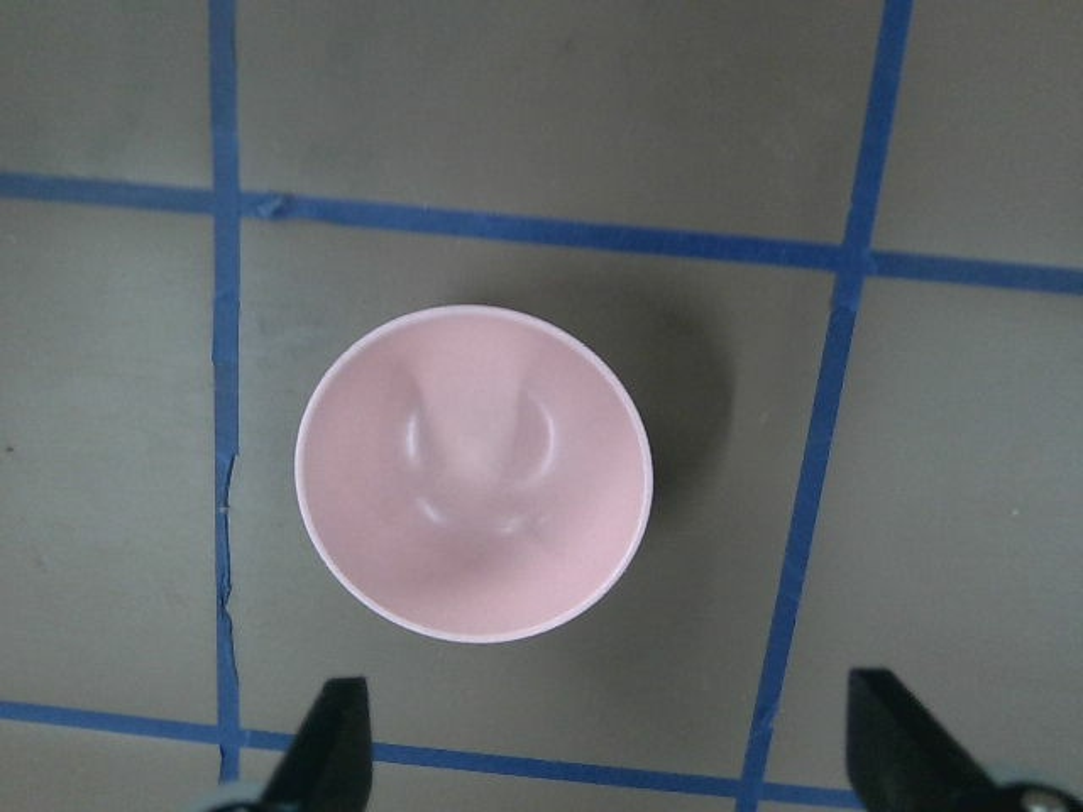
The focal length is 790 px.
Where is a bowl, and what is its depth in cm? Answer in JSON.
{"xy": [476, 474], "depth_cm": 31.6}
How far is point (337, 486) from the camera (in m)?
0.28
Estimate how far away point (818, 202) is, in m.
0.28
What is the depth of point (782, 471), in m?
0.31
